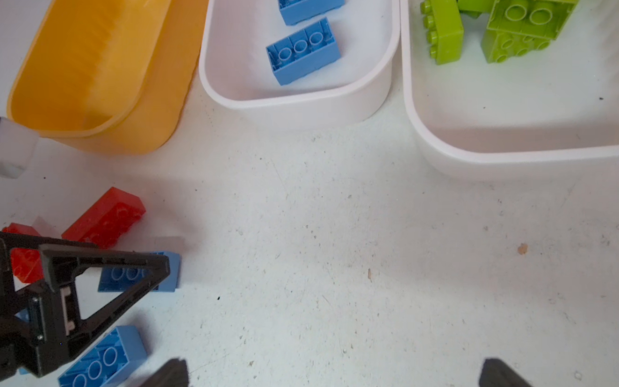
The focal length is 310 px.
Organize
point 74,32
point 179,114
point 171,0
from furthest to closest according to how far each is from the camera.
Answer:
point 74,32
point 179,114
point 171,0

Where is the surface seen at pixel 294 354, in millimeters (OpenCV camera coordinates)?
(-10, 116, 240)

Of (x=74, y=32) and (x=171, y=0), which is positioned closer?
(x=171, y=0)

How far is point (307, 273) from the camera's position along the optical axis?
10.08 inches

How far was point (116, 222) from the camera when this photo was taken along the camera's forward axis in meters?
0.313

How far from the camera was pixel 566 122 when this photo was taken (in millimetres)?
225

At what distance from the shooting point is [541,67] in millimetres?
243

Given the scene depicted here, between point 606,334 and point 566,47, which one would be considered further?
point 566,47

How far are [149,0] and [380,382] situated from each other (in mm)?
485

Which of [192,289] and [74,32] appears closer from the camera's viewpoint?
[192,289]

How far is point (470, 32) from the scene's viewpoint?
0.270 meters

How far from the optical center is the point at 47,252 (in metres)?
0.194

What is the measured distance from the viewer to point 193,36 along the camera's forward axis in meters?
0.345

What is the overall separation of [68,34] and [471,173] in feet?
1.460

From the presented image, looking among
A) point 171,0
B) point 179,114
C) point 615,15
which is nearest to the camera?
point 615,15

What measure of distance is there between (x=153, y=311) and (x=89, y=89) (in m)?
0.270

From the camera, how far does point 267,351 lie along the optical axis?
0.248m

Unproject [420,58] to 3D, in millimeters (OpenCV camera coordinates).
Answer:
(100, -112, 275)

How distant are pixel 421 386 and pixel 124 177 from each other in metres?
0.335

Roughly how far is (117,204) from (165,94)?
0.349ft

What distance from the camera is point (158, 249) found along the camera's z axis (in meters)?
0.307

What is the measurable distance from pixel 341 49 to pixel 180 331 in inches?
11.06

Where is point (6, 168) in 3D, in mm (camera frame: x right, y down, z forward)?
(-184, -15, 206)
